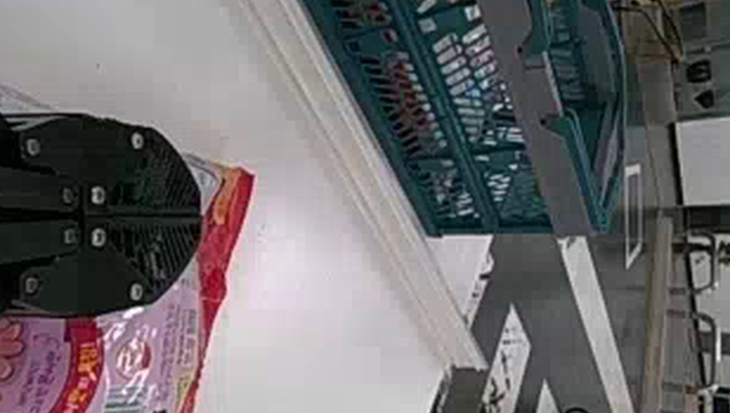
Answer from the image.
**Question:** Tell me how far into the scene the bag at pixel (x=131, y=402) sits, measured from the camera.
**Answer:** 7.7 in.

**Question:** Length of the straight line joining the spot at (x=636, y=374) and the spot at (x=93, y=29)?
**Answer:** 256.1 in.

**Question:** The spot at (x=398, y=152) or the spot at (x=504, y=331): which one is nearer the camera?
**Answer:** The spot at (x=398, y=152).

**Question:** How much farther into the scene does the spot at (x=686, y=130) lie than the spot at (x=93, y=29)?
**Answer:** 345.5 in.

